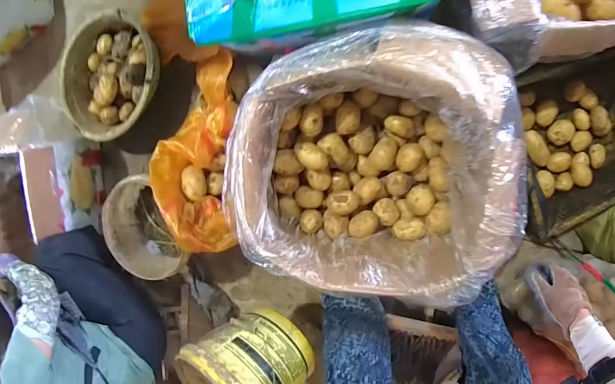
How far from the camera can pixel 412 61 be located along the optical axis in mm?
553

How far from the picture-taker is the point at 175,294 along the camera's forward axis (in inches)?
42.45

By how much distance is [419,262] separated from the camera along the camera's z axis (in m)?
0.720

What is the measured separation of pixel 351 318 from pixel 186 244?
406 millimetres

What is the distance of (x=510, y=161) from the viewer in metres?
0.580

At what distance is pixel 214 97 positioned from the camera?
2.844 ft

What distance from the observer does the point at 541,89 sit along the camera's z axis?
0.782 m

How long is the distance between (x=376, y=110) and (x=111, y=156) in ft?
2.710

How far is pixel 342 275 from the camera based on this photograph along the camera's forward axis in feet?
2.247

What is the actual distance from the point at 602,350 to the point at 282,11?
68.7 centimetres

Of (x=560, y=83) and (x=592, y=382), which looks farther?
(x=560, y=83)

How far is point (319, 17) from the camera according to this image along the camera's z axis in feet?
1.814

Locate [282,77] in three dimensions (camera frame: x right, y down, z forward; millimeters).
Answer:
(-48, -196, 606)

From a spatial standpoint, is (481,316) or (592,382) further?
(481,316)

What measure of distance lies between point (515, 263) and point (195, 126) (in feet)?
3.171

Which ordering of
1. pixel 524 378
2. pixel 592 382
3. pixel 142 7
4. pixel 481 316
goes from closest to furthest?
pixel 592 382 → pixel 524 378 → pixel 481 316 → pixel 142 7

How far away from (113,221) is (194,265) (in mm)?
285

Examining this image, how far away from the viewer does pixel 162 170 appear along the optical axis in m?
0.793

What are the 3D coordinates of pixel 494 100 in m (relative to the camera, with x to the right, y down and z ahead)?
(0.316, -0.159, 0.548)

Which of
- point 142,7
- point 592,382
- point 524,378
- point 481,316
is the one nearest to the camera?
point 592,382

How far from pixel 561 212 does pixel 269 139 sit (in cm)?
72.3

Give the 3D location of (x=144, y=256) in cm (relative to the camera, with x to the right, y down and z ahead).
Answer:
(-43.4, 16.5, 87.7)
